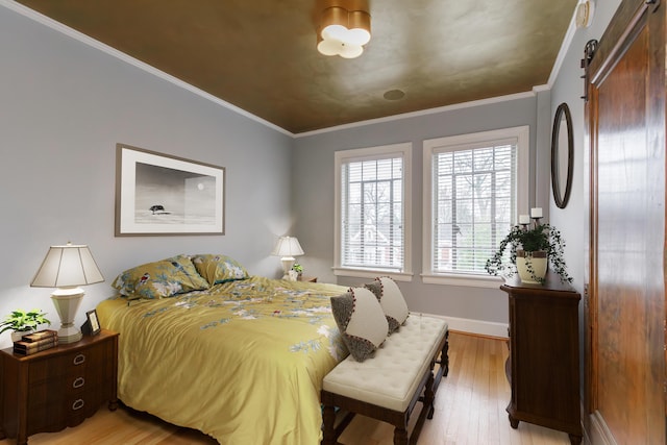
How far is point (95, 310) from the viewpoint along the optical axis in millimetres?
2494

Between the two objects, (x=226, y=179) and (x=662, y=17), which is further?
(x=226, y=179)

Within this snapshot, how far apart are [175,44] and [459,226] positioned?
356cm

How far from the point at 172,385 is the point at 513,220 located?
3683 mm

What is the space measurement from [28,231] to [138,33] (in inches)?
67.7

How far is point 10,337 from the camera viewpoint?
211 cm

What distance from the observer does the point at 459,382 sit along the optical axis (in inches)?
104

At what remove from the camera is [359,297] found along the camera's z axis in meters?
2.03

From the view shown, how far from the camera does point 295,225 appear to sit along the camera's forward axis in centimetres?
506

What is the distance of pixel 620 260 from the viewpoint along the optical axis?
4.49 feet

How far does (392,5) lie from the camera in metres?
2.19

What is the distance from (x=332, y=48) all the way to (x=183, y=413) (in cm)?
271

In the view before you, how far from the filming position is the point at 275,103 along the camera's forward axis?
3.90 m

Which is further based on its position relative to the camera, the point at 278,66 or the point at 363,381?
the point at 278,66

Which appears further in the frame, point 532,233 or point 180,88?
point 180,88

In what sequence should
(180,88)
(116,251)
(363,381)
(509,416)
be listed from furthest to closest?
(180,88), (116,251), (509,416), (363,381)

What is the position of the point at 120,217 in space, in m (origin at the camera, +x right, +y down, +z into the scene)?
(-1.90, -0.05, 2.80)

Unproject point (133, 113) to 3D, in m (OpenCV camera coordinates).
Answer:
(-1.86, -1.02, 2.92)

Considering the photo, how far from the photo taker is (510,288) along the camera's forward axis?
1.95m

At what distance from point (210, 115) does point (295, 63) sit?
1332mm

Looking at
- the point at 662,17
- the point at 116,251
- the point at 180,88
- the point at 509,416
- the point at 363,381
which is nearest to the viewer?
the point at 662,17

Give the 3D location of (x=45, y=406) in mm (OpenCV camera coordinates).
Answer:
(-1764, 1129, 1919)

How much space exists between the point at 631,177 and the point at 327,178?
3819 millimetres
